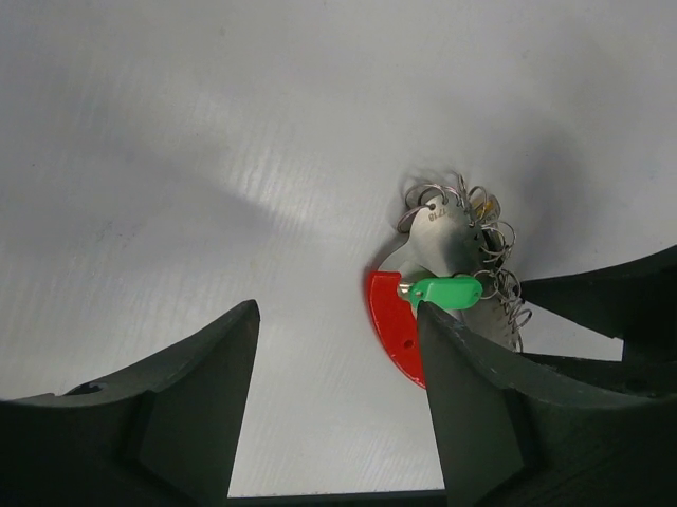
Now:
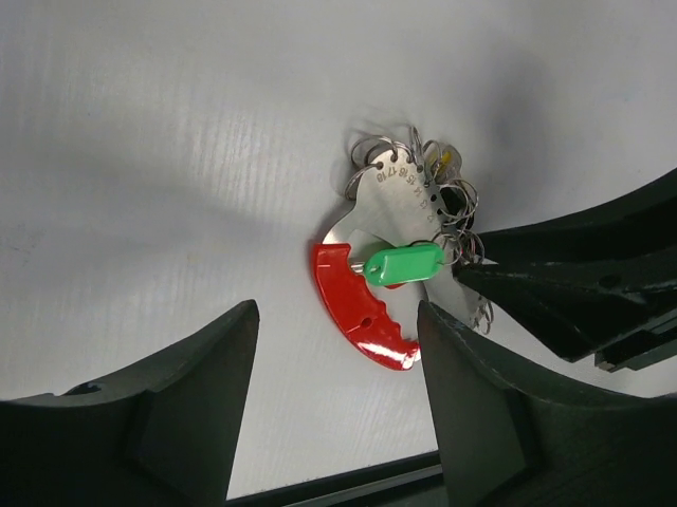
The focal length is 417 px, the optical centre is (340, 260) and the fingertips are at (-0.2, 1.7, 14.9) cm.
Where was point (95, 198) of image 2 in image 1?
[186, 201]
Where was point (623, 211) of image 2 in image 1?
[658, 265]
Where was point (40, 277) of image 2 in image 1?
[132, 261]
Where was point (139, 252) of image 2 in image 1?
[211, 252]
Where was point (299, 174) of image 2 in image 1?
[358, 205]
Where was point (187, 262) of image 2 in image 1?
[249, 267]
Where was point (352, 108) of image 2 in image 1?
[409, 157]
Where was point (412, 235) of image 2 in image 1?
[454, 268]
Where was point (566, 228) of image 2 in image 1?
[606, 278]
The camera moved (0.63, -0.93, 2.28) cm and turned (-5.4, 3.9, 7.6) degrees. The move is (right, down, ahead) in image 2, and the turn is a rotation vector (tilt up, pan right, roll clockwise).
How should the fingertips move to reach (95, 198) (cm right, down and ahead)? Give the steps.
Same point in image 1: (186, 201)
Lens distortion: small
Corrected for the turn = (186, 201) rotated by (5.4, -3.9, -7.6) degrees = (141, 182)
Parallax in x = 141 - 95 = 46 px
Pixels from centre = 141 - 340 = -199 px
Depth = (focal length × move right - pixels from centre × move ahead) / parallax = (417 × 0.63 - (-199) × 2.28) / 46 = (262.71 - (-453.72)) / 46 = 716.43 / 46 = 15.6 cm
Right of the camera ≈ -9.3 cm
Down from the camera ≈ -2.4 cm
Offset = (right, down, depth) - fingertips = (-9.3, -2.4, 15.6) - (-0.2, 1.7, 14.9) = (-9.1, -4.1, 0.7) cm
Between the fingers? no
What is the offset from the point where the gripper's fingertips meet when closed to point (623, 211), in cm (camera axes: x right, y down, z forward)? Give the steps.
Same point in image 1: (658, 265)
Lens distortion: too large to triangulate
Depth ≈ 20.7 cm
Right of the camera ≈ 14.2 cm
Down from the camera ≈ -2.4 cm
Offset = (right, down, depth) - fingertips = (14.2, -2.4, 20.7) - (-0.2, 1.7, 14.9) = (14.4, -4.1, 5.8) cm
Between the fingers? no
